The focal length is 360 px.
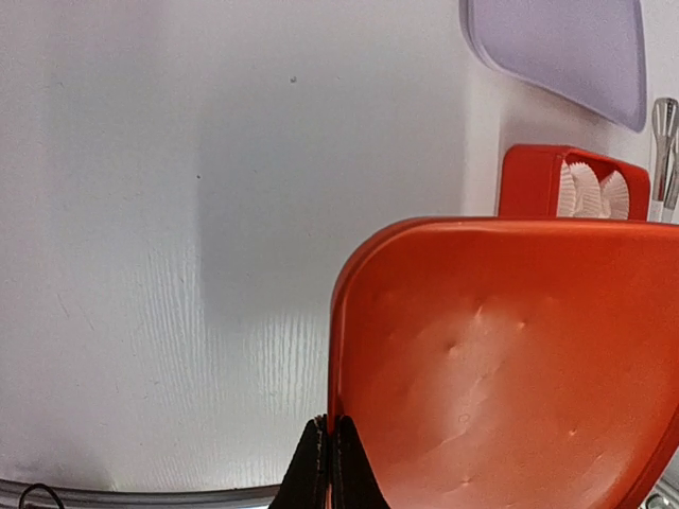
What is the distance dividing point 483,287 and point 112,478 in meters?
0.334

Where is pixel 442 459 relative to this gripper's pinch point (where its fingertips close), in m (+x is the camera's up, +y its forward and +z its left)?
(-0.017, 0.009, -0.038)

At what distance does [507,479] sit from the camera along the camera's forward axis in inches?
4.31

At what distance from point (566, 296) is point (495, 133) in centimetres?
20.8

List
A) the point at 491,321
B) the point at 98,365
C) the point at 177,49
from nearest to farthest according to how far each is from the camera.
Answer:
1. the point at 491,321
2. the point at 177,49
3. the point at 98,365

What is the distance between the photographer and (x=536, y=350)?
95 mm

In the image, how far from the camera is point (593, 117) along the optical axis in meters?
0.294

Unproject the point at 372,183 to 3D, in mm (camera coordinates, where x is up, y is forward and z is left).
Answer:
(43, 238, -29)

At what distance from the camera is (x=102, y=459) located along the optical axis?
227 millimetres

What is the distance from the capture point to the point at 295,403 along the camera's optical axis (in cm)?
26.4

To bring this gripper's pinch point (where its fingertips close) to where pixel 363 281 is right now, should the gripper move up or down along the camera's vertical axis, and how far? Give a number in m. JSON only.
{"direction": "up", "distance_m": 0.045}

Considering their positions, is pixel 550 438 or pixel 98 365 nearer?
pixel 550 438

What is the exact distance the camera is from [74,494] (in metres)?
0.222

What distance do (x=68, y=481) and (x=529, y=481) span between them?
358 mm

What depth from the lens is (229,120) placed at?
200 mm

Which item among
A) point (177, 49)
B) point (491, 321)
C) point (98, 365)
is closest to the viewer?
point (491, 321)

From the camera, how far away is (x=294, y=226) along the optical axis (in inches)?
9.01

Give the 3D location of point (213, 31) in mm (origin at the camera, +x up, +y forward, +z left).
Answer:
(130, 182, 69)

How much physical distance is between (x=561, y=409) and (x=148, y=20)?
11.10 inches

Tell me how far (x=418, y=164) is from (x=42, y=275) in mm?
268

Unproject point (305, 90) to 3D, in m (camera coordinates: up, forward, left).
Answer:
(0.097, 0.209, 0.015)

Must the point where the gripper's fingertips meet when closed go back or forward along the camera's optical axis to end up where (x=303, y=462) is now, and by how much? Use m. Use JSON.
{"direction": "back", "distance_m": 0.024}

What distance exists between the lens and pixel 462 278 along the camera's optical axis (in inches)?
3.39

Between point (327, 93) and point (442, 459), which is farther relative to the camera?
point (327, 93)

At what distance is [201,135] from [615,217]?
0.420m

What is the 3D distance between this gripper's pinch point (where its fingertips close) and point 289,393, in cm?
18.0

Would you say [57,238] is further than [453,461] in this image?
Yes
